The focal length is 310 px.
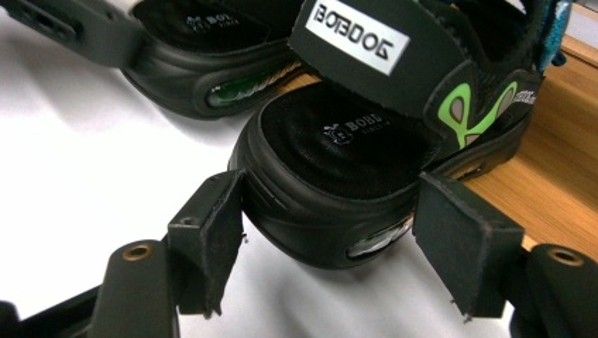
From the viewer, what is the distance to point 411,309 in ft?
0.41

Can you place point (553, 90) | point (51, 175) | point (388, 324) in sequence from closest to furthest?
point (388, 324)
point (51, 175)
point (553, 90)

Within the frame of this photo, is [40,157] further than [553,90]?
No

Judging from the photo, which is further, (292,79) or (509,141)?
(292,79)

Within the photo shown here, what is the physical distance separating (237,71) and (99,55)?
54 mm

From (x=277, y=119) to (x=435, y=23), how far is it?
0.05m

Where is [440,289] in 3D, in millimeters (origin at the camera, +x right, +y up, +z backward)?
(61, -52, -132)

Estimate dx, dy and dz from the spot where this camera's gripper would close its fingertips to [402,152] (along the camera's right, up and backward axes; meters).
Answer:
(0.023, 0.012, 0.018)

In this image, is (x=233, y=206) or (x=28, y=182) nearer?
(x=233, y=206)

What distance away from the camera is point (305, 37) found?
8.9 centimetres

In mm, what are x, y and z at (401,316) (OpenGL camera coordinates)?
(42, -60, -124)

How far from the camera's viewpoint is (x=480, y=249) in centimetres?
6.4

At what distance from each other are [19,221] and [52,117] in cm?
6.0

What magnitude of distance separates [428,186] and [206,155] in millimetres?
112

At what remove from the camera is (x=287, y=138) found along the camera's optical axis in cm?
8.9

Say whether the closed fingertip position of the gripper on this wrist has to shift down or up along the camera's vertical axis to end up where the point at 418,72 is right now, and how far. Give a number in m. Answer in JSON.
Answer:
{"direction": "up", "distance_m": 0.033}

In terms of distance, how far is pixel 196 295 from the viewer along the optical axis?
0.07 m

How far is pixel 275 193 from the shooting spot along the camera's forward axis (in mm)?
82

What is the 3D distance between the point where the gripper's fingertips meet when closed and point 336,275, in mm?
44

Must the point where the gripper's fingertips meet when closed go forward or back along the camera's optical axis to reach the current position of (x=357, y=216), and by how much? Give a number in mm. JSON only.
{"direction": "back", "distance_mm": 33}

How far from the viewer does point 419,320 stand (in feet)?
0.41

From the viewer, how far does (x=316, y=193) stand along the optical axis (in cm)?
7.8

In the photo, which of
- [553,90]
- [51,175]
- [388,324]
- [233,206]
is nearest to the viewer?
[233,206]

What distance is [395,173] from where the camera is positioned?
8.9 cm

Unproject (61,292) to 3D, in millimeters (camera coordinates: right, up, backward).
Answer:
(-91, -48, -117)

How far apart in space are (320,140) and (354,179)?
0.02m

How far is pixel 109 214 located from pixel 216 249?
94mm
